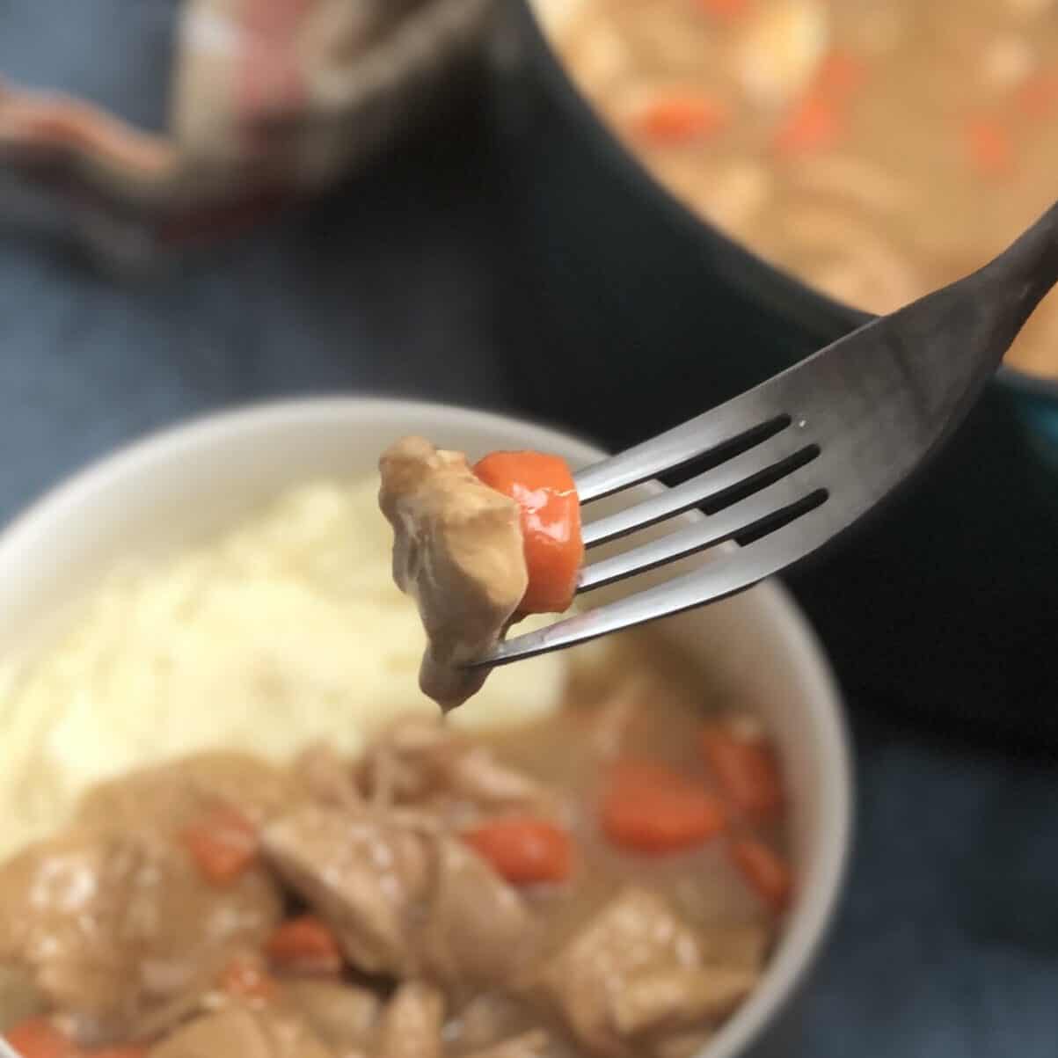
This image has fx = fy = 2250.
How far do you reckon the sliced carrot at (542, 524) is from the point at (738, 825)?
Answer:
Best guess: 10.8 cm.
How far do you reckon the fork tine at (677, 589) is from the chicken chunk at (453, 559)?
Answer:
Best guess: 3.3 cm.
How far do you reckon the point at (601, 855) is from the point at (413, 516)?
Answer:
Best guess: 11.2 cm.
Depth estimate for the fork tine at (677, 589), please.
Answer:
Looks like 30.5 cm.
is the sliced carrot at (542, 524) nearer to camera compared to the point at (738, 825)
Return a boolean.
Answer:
true
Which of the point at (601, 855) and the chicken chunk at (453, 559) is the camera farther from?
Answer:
The farther one is the point at (601, 855).
